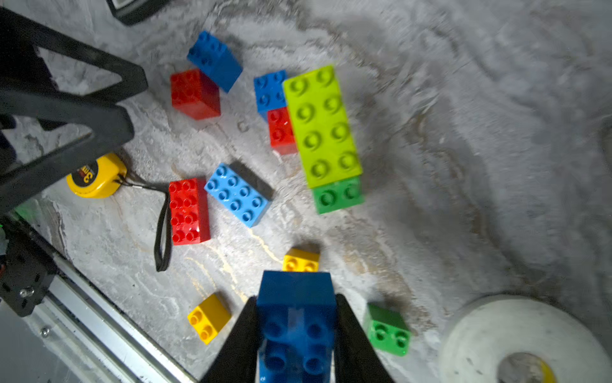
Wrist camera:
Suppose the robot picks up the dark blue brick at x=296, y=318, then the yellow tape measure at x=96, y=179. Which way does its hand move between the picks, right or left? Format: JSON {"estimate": "left"}
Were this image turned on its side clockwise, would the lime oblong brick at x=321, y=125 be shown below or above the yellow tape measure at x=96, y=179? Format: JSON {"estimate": "below"}
